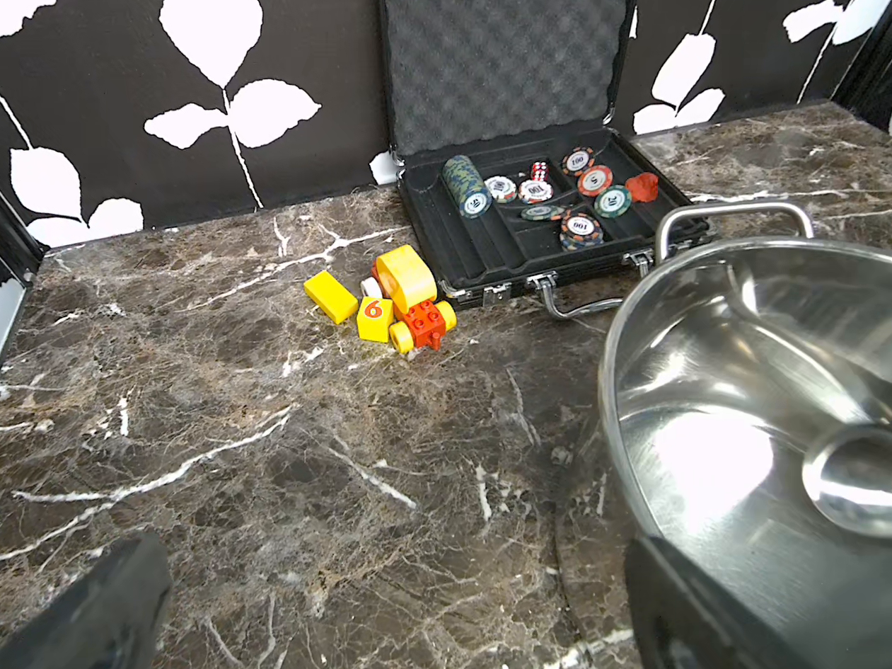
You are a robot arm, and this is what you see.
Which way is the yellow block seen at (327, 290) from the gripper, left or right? left
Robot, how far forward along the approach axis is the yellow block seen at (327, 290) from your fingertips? approx. 0.378 m
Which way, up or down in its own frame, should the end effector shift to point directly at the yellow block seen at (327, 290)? down
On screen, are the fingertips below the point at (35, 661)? nope
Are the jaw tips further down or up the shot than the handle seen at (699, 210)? down
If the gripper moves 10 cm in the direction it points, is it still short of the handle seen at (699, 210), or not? yep
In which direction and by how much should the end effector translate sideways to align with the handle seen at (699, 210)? right 0.195 m
